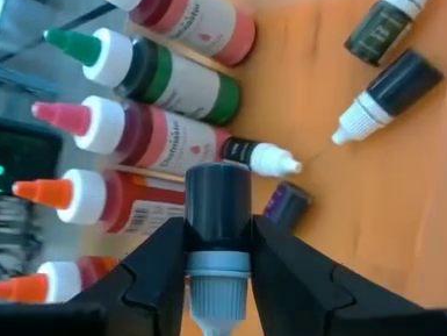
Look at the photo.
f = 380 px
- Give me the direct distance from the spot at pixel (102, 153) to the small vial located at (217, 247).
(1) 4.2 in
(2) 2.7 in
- (1)
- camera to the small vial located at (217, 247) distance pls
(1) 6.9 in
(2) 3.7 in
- (2)
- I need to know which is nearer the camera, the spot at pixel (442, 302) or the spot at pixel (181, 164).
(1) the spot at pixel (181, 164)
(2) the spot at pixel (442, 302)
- (2)
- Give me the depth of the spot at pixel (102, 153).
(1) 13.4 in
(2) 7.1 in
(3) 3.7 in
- (2)
